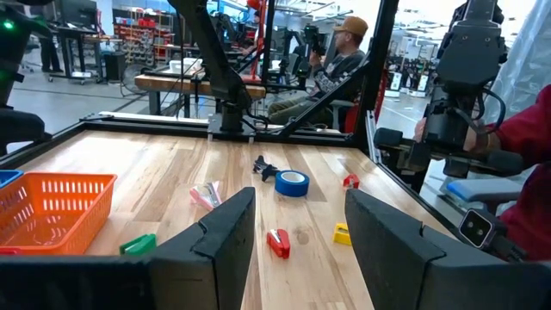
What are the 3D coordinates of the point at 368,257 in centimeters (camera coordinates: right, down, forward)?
(2.8, 3.1, 8.6)

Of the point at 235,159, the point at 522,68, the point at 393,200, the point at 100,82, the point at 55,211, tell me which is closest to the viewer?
the point at 55,211

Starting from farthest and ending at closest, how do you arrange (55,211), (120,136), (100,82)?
(100,82) > (120,136) > (55,211)

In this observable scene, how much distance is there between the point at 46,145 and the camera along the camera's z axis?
556 millimetres

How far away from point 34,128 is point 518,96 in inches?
54.90

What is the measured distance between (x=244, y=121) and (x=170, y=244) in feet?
2.345

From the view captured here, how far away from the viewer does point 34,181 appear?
36.3 centimetres

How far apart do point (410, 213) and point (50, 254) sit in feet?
1.659

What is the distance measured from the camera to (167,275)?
40mm

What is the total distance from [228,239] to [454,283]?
0.158 ft

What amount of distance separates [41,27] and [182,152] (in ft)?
1.083

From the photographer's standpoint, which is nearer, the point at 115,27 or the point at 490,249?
the point at 490,249

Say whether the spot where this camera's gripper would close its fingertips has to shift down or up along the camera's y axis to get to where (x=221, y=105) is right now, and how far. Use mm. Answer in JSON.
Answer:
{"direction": "up", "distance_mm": 156}

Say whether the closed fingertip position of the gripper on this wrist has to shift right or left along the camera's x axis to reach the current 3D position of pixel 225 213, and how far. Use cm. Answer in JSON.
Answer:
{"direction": "left", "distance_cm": 2.5}

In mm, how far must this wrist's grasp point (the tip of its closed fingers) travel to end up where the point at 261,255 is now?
267

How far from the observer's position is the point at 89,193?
378 millimetres

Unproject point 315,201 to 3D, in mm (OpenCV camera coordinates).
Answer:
(67, 77, 497)

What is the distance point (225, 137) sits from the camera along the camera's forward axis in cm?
74.0

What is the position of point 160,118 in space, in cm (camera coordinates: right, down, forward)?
(-33.5, -11.2, 79.5)

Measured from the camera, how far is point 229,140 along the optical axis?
744mm

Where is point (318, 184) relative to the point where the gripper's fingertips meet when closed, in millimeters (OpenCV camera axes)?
(73, 35, 454)

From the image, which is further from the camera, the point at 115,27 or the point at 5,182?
the point at 115,27

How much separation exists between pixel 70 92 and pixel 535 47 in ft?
15.347

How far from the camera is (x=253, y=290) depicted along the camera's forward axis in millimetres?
300

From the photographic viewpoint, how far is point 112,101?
3.591 m

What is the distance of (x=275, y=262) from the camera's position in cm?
34.4

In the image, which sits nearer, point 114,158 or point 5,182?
point 5,182
